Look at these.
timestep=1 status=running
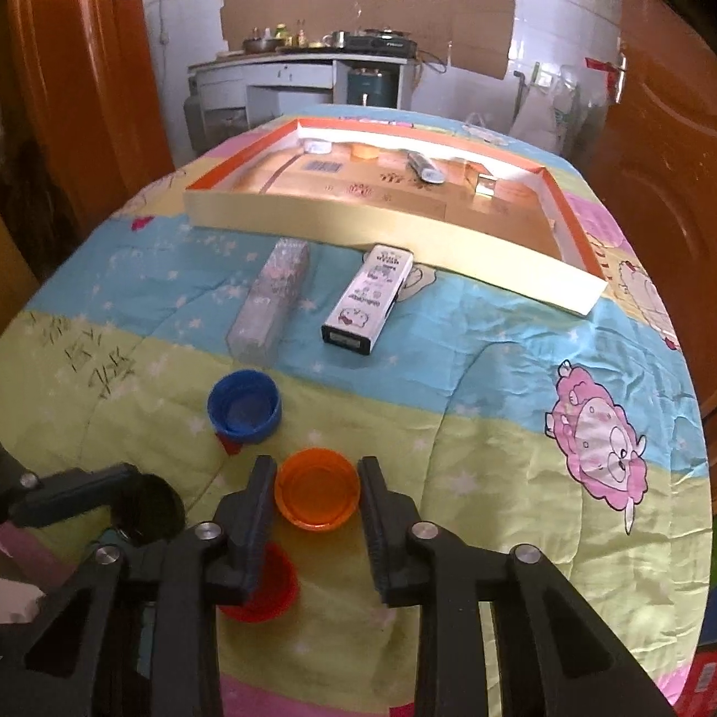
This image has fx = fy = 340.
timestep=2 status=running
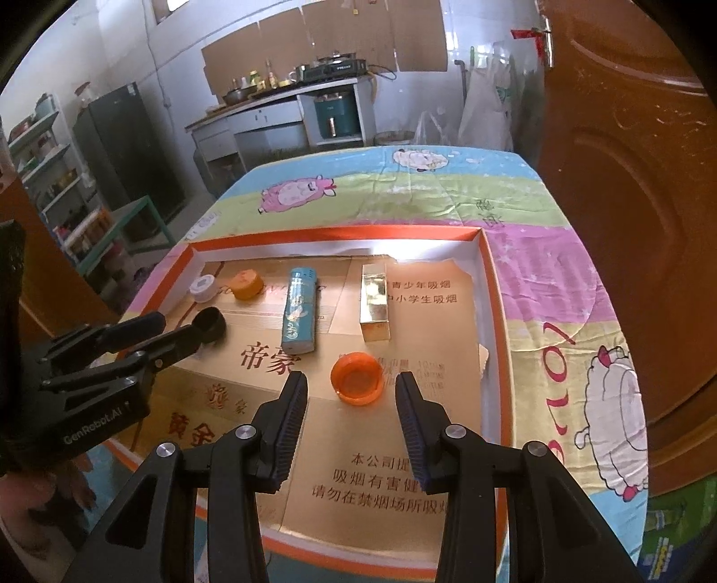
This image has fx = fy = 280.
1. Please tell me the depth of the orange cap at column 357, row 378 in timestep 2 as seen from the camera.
I'd say 15.8 centimeters.
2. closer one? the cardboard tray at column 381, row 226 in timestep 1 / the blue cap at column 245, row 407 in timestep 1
The blue cap is nearer the lens.
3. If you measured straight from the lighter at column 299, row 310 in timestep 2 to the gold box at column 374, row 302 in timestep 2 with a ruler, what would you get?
Close to 5.4 centimeters.
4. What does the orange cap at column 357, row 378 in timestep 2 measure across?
Roughly 3.2 centimeters.
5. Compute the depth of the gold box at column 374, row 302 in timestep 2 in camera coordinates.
Close to 18.0 centimeters.
